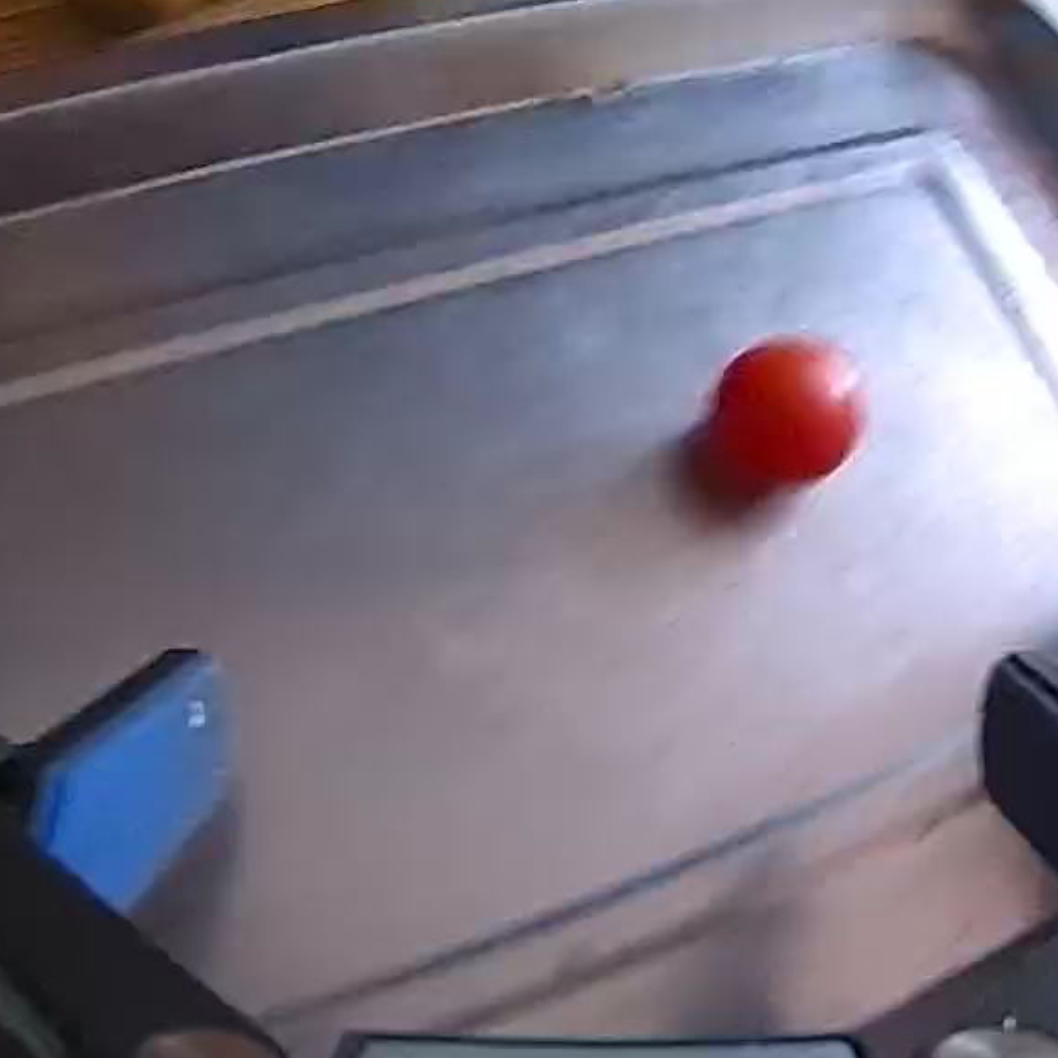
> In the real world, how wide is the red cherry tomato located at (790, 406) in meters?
0.024 m
